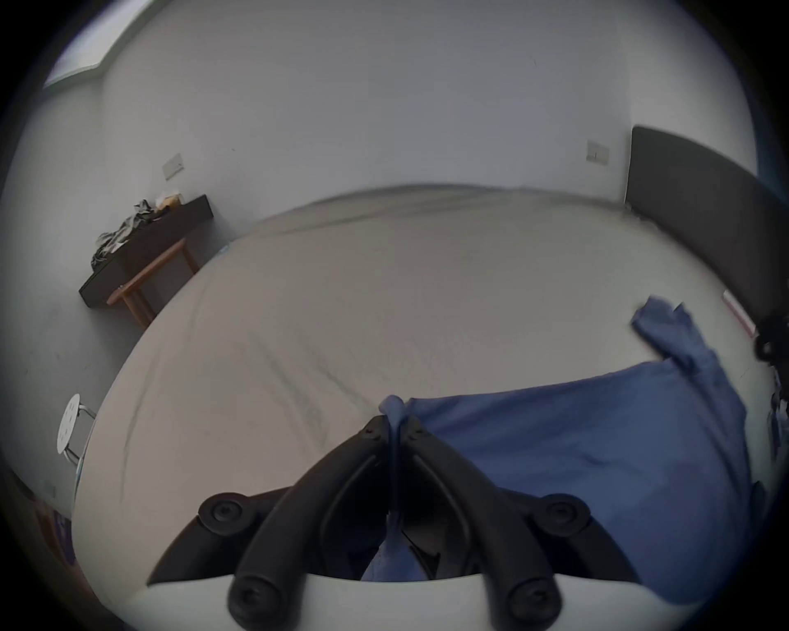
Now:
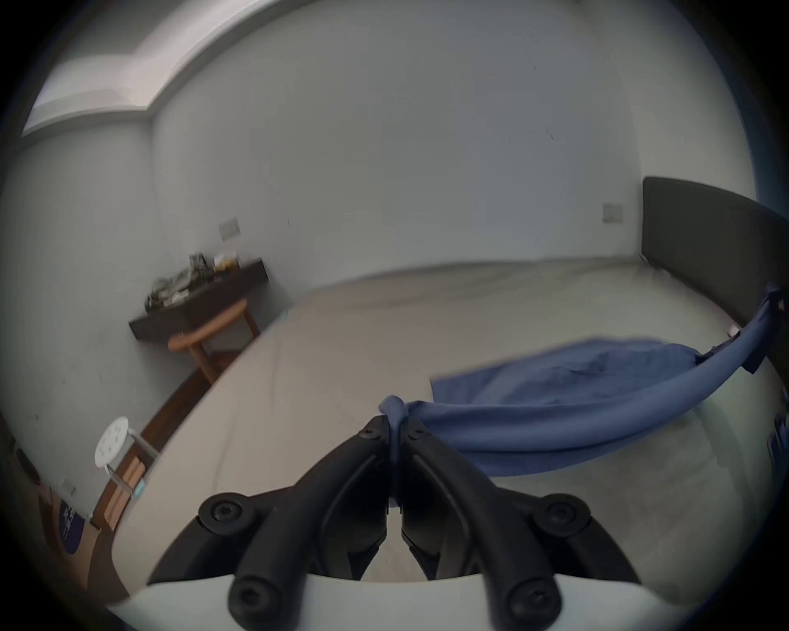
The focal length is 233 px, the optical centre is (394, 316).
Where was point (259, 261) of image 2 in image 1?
[203, 197]
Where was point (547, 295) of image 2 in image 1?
[525, 216]
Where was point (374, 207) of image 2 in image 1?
[327, 124]
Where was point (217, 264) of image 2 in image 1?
[158, 205]
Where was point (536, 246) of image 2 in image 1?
[511, 174]
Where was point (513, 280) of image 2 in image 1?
[485, 201]
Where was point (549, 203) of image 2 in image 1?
[528, 131]
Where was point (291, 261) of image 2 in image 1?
[236, 191]
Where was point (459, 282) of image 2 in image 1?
[421, 200]
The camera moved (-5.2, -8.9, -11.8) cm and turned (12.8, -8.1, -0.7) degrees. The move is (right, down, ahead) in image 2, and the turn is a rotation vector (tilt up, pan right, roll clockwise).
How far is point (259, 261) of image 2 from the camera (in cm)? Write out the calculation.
Same point in image 1: (203, 197)
Lens distortion: too large to triangulate
Estimated depth ~ 118.6 cm
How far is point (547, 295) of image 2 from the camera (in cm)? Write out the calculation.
Same point in image 1: (525, 216)
Lens distortion: too large to triangulate
Estimated depth ~ 69.4 cm
